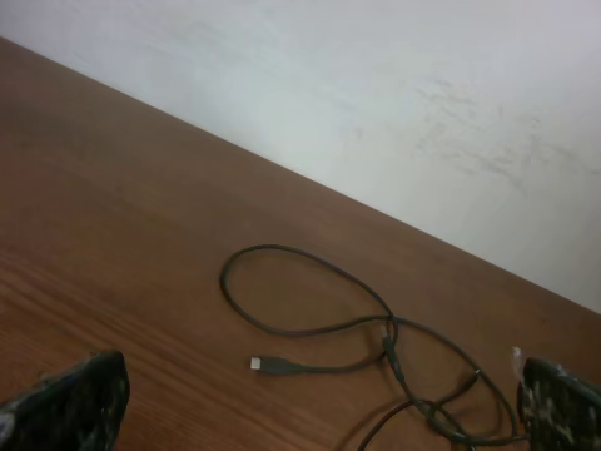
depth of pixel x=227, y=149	63 cm
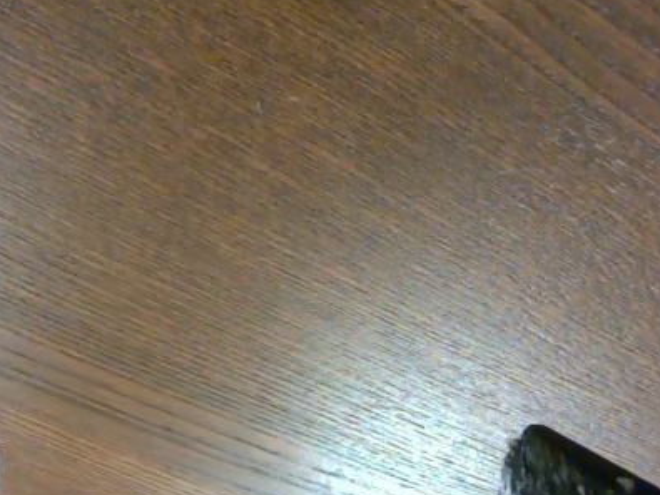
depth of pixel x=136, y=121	14 cm
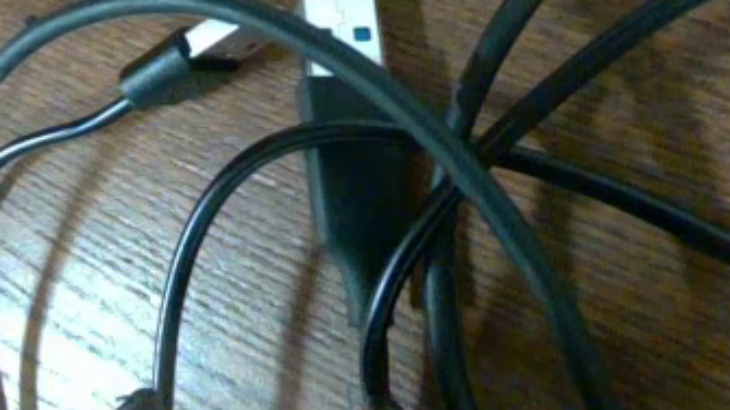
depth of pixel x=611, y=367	10 cm
